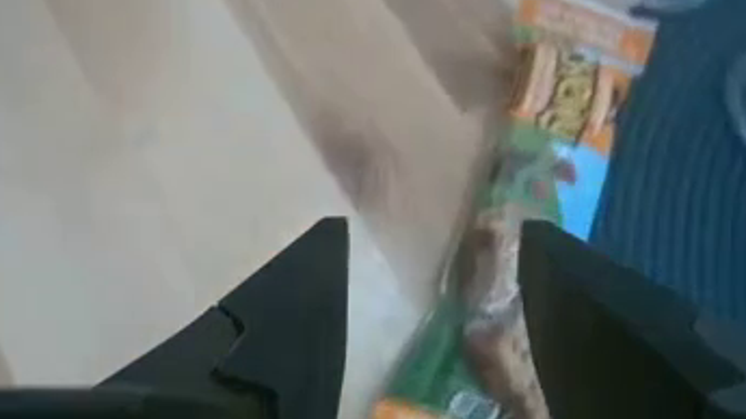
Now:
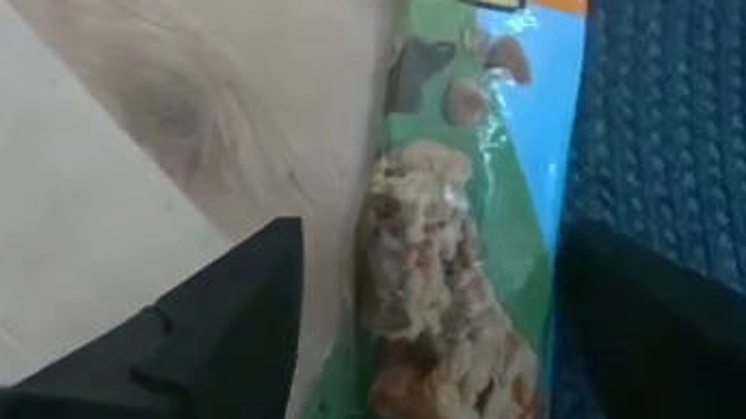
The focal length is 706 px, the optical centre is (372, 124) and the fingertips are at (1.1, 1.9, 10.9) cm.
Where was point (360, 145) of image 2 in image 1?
[461, 199]
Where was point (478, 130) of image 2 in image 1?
[544, 204]
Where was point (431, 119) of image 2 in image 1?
[518, 192]
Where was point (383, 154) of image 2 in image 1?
[486, 205]
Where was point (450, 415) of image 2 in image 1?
[506, 359]
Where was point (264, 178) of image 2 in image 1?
[401, 207]
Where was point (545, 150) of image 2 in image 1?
[579, 223]
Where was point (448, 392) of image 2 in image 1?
[506, 345]
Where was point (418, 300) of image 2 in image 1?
[498, 290]
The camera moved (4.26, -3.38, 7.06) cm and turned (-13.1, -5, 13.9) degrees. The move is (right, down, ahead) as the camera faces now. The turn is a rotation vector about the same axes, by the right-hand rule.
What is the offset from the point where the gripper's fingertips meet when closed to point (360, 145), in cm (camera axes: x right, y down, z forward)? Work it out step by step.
Match in image 1: (461, 199)
Lens distortion: small
Corrected for the turn = (461, 199) rotated by (13.1, 5, -13.9) degrees = (521, 6)
Parallax in x = 521 − 360 = 161 px
Pixels from centre = 521 − 372 = 149 px
Depth = (focal length × move right − pixels from centre × move ahead) / parallax = (706 × 4.26 − 149 × 7.06) / 161 = (3007.56 − 1051.94) / 161 = 1955.62 / 161 = 12.1 cm
Right of the camera = (x − centre x) × depth / focal length = (360 − 372) × 12.1 / 706 = -0.2 cm
Down from the camera = (y − centre y) × depth / focal length = (145 − 124) × 12.1 / 706 = 0.4 cm
From the fingertips = (right, down, depth) − fingertips = (-0.2, 0.4, 12.1) − (1.1, 1.9, 10.9) = (-1.3, -1.5, 1.2) cm
Between the fingers? no
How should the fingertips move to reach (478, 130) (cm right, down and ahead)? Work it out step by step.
Match in image 1: (544, 204)
Lens distortion: small
Corrected for the turn = (544, 204) rotated by (13.1, 5, -13.9) degrees = (607, -10)
Parallax in y = -10 − 130 = -140 px
Pixels from centre = -10 − 124 = -134 px
Depth = (focal length × move down − pixels from centre × move ahead) / parallax = (706 × (-3.38) − (-134) × 7.06) / (-140) = (-2386.28 − (-946.04)) / (-140) = -1440.24 / (-140) = 10.3 cm
Right of the camera = (x − centre x) × depth / focal length = (478 − 372) × 10.3 / 706 = 1.5 cm
Down from the camera = (y − centre y) × depth / focal length = (130 − 124) × 10.3 / 706 = 0.1 cm
From the fingertips = (right, down, depth) − fingertips = (1.5, 0.1, 10.3) − (1.1, 1.9, 10.9) = (0.4, -1.8, -0.6) cm
Between the fingers? no
